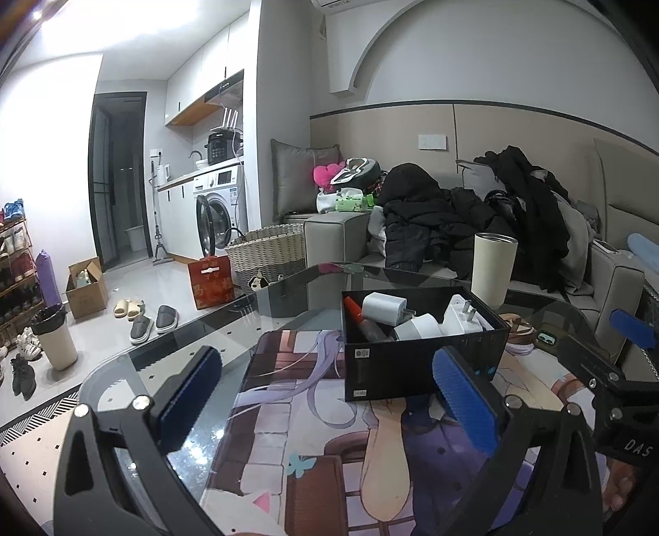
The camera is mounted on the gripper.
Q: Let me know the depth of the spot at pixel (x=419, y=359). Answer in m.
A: Around 0.210 meters.
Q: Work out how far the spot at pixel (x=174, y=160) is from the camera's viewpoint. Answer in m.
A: Around 2.457 meters.
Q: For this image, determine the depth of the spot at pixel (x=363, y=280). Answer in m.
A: Around 0.586 meters.
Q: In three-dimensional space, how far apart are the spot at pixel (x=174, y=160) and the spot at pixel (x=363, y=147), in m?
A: Around 2.400 meters.
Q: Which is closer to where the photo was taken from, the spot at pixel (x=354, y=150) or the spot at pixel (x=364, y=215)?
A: The spot at pixel (x=364, y=215).
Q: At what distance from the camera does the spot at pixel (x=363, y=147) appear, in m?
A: Around 1.497 meters.
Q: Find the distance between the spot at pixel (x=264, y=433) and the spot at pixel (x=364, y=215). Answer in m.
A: Around 0.944 meters.
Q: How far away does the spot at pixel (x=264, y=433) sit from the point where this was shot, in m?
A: Around 0.192 meters.
